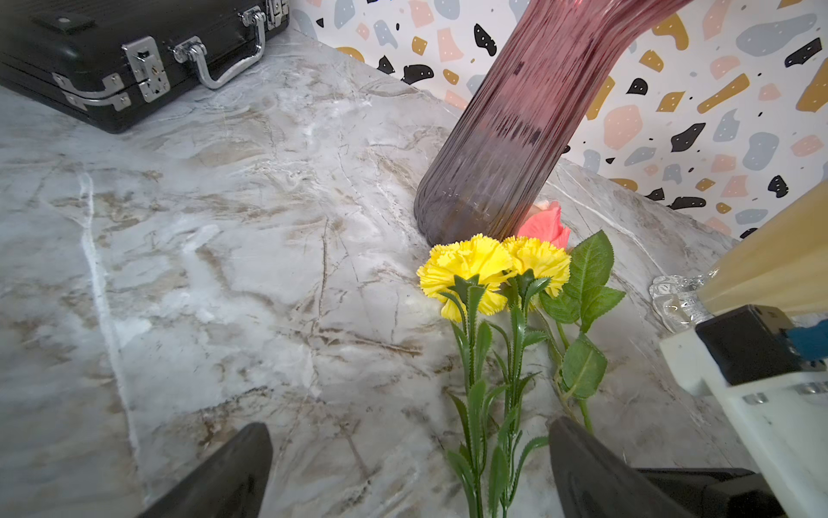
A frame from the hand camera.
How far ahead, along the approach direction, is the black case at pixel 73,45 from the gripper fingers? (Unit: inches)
7.1 inches
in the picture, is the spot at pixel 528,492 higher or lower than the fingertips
lower
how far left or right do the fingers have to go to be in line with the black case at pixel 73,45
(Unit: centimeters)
23.0 centimeters left
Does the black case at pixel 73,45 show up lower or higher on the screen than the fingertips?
higher
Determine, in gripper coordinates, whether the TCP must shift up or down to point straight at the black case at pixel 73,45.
up
